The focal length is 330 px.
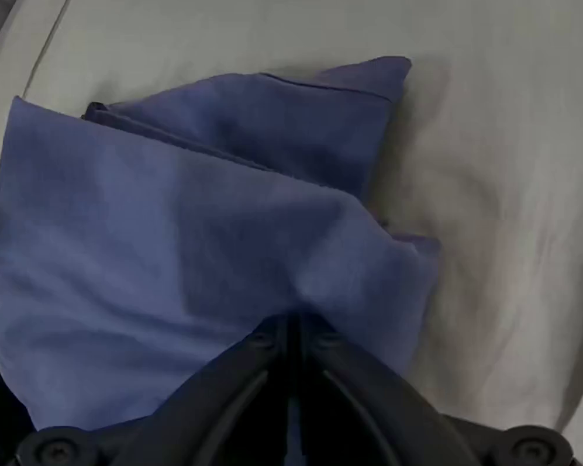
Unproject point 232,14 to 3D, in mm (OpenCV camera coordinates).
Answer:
(-32, -114, 148)

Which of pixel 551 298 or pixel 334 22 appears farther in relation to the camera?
pixel 334 22

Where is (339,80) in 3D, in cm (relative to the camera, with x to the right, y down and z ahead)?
(1.8, -5.7, 11.4)

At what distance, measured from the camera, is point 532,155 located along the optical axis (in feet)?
0.29

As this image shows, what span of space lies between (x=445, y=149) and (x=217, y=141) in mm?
83

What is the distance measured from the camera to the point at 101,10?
21.8 cm

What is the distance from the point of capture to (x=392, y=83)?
10.5 cm

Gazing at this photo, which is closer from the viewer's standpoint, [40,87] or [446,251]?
[446,251]

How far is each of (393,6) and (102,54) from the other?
213 mm

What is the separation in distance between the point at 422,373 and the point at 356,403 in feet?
0.16

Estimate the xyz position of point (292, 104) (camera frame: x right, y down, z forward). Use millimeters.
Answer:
(0, -47, 116)

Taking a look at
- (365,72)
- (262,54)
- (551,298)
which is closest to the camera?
(551,298)

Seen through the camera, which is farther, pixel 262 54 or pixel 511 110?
pixel 262 54

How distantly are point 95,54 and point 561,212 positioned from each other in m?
0.30

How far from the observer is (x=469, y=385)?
0.10 metres

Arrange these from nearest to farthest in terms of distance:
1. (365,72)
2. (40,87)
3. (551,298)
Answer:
(551,298) < (365,72) < (40,87)

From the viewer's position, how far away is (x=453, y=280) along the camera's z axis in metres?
0.10

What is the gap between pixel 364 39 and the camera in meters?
0.12

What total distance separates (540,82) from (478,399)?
11.1 cm

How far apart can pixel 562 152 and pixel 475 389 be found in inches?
3.28

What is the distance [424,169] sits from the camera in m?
0.10

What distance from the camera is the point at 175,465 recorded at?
4.7cm

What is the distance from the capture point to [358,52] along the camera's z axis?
4.62 inches
